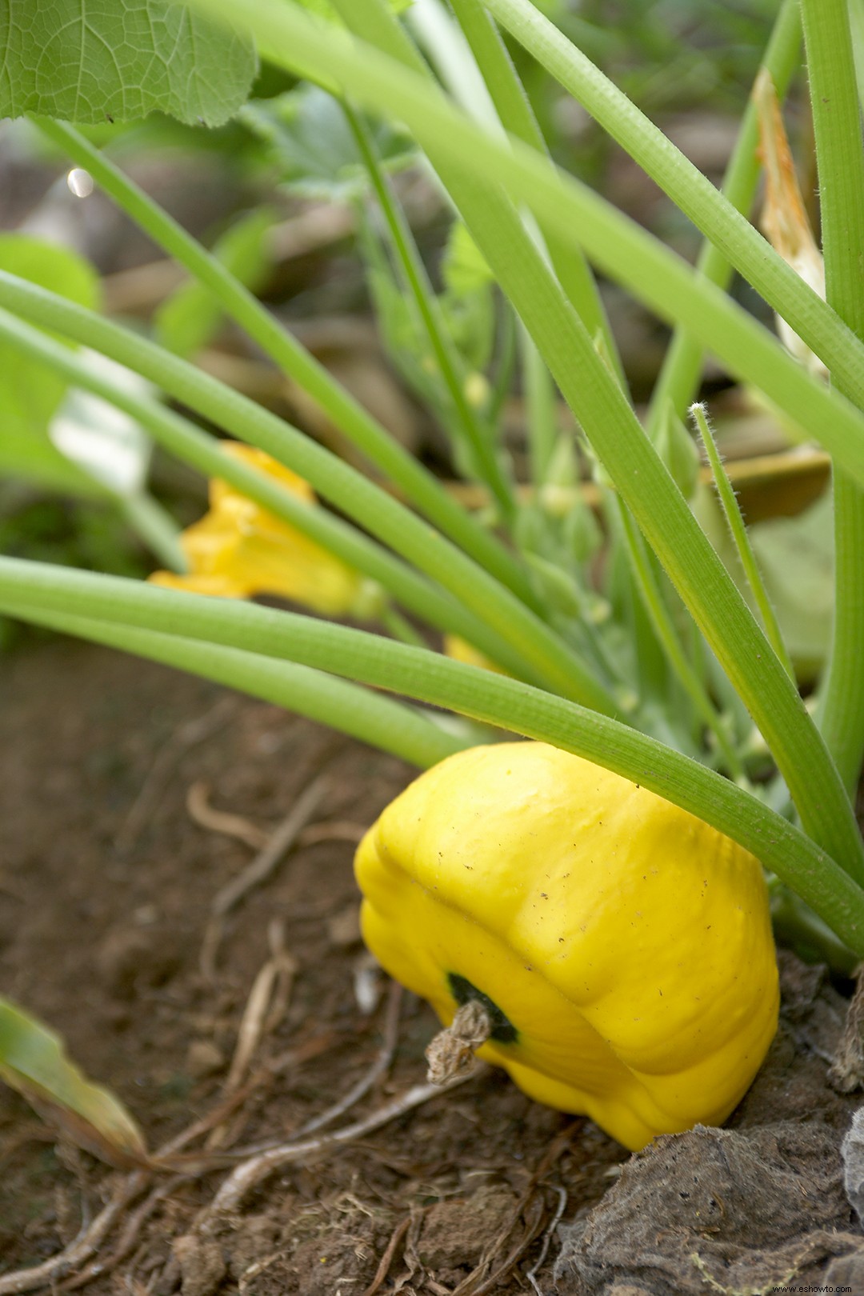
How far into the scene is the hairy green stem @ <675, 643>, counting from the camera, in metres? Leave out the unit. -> 0.443
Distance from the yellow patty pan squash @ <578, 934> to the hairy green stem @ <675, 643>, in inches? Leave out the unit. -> 3.5
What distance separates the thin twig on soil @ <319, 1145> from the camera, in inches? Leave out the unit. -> 18.1
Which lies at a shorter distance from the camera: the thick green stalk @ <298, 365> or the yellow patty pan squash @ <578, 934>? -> yellow patty pan squash
